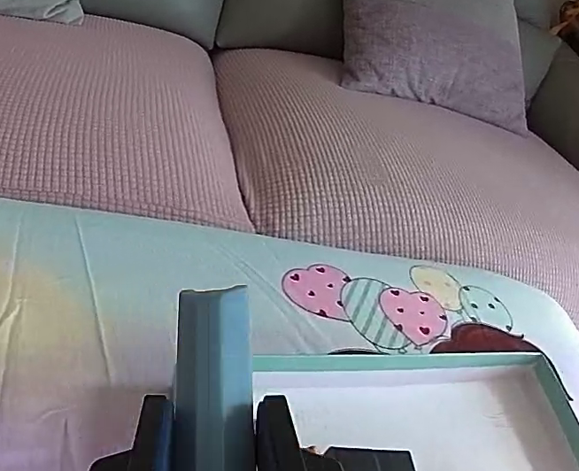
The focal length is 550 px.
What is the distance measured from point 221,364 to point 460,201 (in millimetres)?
576

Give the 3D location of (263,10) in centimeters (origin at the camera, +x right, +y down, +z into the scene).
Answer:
(-3.7, -40.4, 91.8)

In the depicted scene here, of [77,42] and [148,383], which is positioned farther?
[77,42]

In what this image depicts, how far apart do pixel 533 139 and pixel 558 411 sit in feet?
2.481

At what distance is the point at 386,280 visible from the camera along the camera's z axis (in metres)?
0.462

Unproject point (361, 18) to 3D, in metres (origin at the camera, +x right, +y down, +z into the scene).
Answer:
(0.127, -0.356, 0.842)

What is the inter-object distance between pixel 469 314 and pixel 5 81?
1.767 feet

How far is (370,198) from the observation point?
0.584m

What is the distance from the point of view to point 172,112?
60.7cm

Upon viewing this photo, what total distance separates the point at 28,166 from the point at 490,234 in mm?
507

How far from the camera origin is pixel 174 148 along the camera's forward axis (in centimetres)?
55.0

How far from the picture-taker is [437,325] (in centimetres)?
43.5

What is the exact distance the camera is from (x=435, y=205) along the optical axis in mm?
613

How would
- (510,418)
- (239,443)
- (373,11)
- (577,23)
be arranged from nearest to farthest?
(239,443), (510,418), (373,11), (577,23)

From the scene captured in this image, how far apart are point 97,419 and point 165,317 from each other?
9.2cm

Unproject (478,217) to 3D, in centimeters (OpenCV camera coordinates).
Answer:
(23.0, -2.4, 63.4)

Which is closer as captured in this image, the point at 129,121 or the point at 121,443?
the point at 121,443

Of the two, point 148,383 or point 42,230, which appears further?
point 42,230

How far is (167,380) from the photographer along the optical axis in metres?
0.313

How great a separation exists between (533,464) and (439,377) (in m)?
0.100

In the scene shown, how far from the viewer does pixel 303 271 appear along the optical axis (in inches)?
17.18

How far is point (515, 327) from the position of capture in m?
0.469

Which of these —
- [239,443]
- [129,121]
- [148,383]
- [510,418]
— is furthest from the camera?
[129,121]
